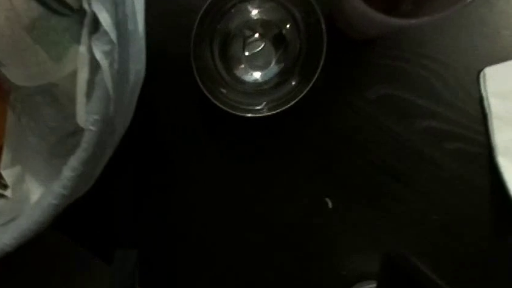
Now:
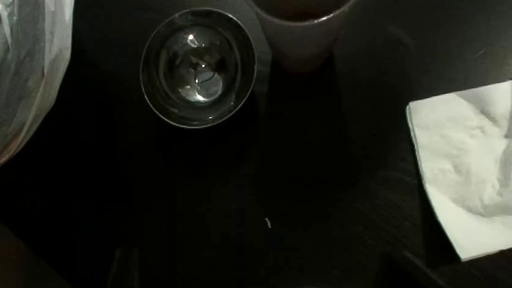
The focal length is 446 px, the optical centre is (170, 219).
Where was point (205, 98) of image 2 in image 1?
[260, 77]
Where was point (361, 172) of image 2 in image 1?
[428, 145]
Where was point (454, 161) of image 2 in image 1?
out of view
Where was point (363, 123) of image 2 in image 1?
[432, 93]
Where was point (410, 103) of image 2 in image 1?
[485, 69]
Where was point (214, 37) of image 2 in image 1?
[275, 9]
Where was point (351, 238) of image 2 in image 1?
[416, 214]
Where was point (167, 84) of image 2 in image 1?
[223, 67]
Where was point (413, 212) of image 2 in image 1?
[482, 185]
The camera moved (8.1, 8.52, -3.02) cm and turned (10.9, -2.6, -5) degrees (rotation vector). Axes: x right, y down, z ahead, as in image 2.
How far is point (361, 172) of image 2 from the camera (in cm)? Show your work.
In image 1: (428, 145)
Lens distortion: small
Without the rotation = (428, 145) rotated by (-10.9, 2.6, 5) degrees = (455, 254)
Disparity in x = 455 - 361 = 94 px
Pixels from centre = 455 - 170 = 285 px
Depth = (focal length * move right - pixels from centre * move ahead) / disparity = (446 * 8.1 - 285 * (-3.02)) / 94 = (3612.6 - (-860.7)) / 94 = 4473.3 / 94 = 47.6 cm
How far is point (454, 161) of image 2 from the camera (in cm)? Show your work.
In image 1: out of view, so can't triangulate
Estimated depth ≈ 44.4 cm
